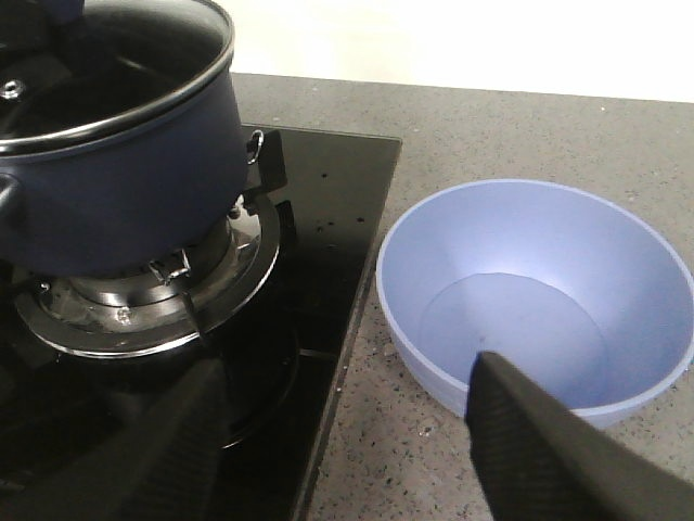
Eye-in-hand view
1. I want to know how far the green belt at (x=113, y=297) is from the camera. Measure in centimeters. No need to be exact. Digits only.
green belt not visible
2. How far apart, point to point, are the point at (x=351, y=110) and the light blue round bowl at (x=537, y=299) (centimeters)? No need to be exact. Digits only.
27
